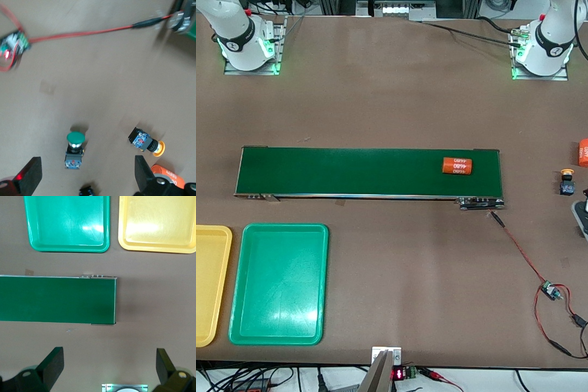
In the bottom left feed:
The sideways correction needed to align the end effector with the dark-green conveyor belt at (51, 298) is 20.7 centimetres left.
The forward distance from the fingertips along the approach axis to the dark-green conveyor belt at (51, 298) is 33.6 centimetres.
